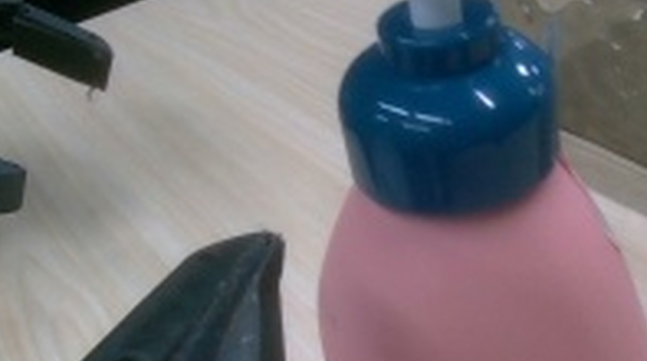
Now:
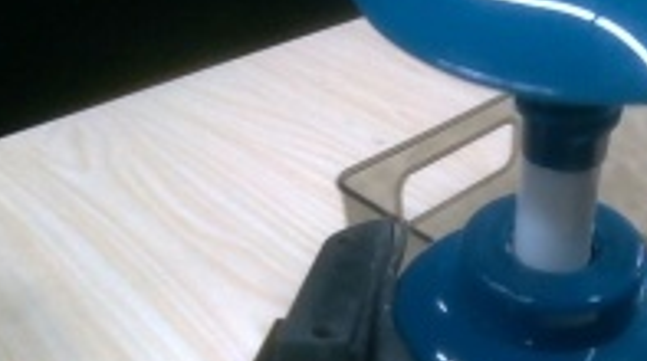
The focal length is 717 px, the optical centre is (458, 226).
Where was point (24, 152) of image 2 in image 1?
[162, 10]
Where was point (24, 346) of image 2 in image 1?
[190, 143]
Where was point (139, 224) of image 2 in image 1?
[276, 53]
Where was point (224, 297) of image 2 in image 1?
hidden
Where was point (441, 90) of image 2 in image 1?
out of view
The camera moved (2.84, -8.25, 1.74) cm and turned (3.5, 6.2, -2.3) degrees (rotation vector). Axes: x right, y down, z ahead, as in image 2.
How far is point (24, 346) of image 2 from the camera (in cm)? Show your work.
Same point in image 1: (190, 143)
Lens distortion: small
With the camera's turn undone = (190, 143) rotated by (-3.5, -6.2, 2.3) degrees = (102, 172)
Parallax in y = 172 - 346 = -174 px
Pixels from centre = 172 - 226 = -54 px
Depth = (focal length × move down - pixels from centre × move ahead) / parallax = (717 × (-8.25) - (-54) × 1.74) / (-174) = (-5915.25 - (-93.96)) / (-174) = -5821.29 / (-174) = 33.5 cm
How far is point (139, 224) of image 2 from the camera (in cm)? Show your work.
Same point in image 1: (276, 53)
Lens distortion: small
With the camera's turn undone = (276, 53) rotated by (-3.5, -6.2, 2.3) degrees = (200, 85)
Parallax in y = 85 - 224 = -139 px
Pixels from centre = 85 - 226 = -141 px
Depth = (focal length × move down - pixels from centre × move ahead) / parallax = (717 × (-8.25) - (-141) × 1.74) / (-139) = (-5915.25 - (-245.34)) / (-139) = -5669.91 / (-139) = 40.8 cm
